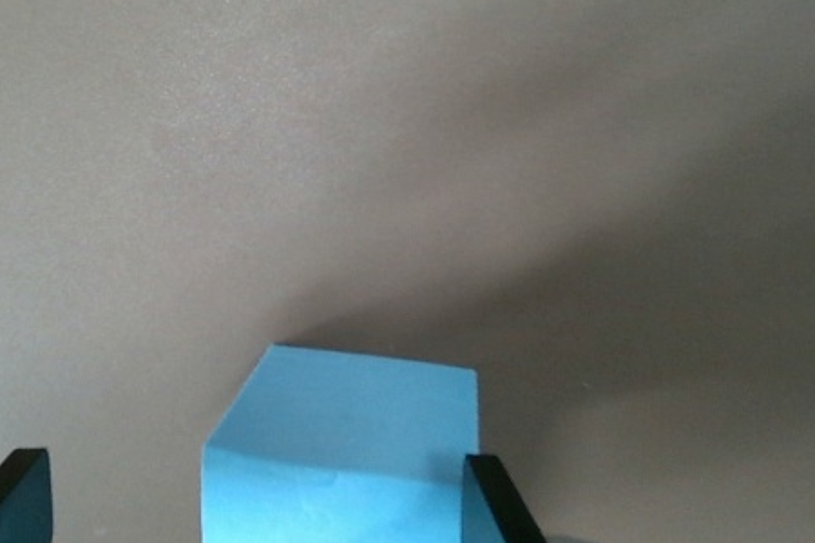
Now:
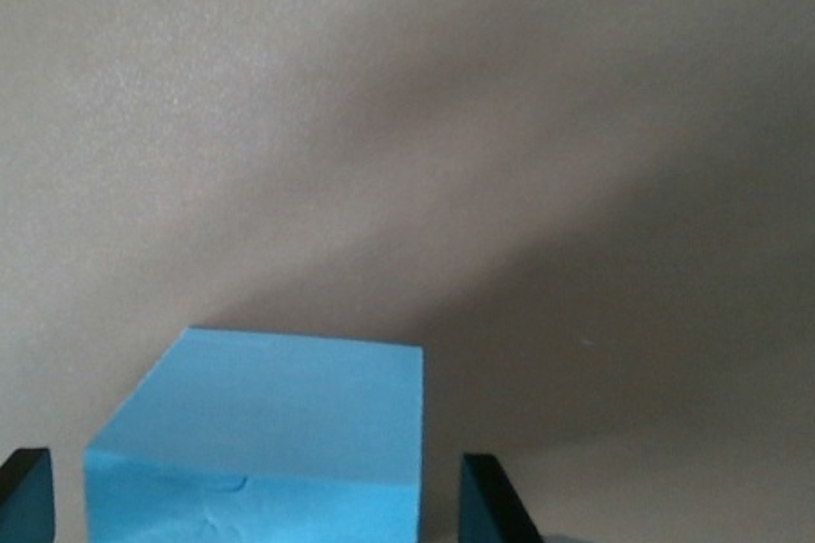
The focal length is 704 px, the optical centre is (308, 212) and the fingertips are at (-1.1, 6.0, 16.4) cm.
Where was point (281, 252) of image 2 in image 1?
[349, 277]
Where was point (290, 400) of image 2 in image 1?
[360, 412]
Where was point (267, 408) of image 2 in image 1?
[341, 419]
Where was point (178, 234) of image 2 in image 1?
[251, 255]
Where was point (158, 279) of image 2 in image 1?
[238, 297]
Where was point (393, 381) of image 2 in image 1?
[453, 397]
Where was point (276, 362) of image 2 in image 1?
[347, 376]
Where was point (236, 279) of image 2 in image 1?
[310, 300]
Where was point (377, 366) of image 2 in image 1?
[438, 384]
